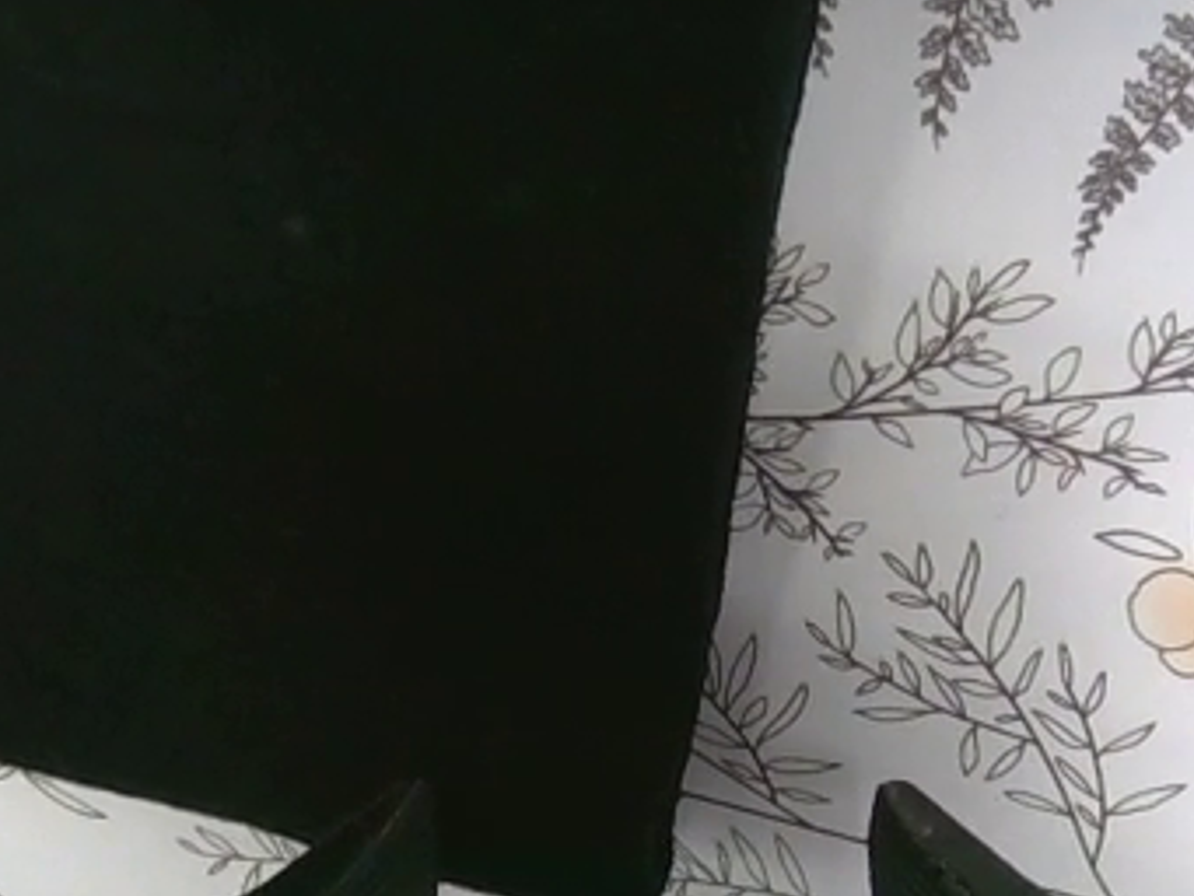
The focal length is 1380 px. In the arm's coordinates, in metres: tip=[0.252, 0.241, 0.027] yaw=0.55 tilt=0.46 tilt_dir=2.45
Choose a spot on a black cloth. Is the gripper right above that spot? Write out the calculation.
Black cloth: pixel (152, 239)
Where the gripper would land: (669, 754)
Error right in the image ≈ -0.053 m
Error up in the image ≈ 0.058 m
Image right, in the arm's axes = (cos(yaw), sin(yaw)) = (cos(0.55), sin(0.55)) = (0.853, 0.523)
Image up, in the arm's axes = (-sin(yaw), cos(yaw)) = (-0.523, 0.853)
Move = error right × image right + error up × image up = -0.053 × (0.853, 0.523) + 0.058 × (-0.523, 0.853) = (-0.076, 0.022) m
Goal = tip + move = (0.252, 0.241) + (-0.076, 0.022) = (0.176, 0.263) m
Distance to move = √((-0.076)² + 0.022²) = 0.079 m
Lined up (within 0.02 m)? 0.079 ≥ 0.02, so no
